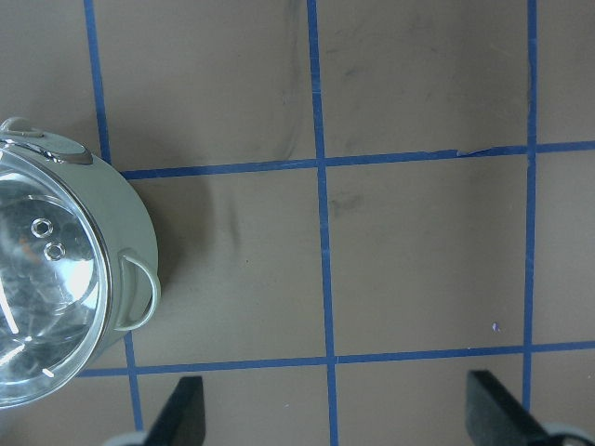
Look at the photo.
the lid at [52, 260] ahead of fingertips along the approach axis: 28.4 cm.
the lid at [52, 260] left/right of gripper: Left.
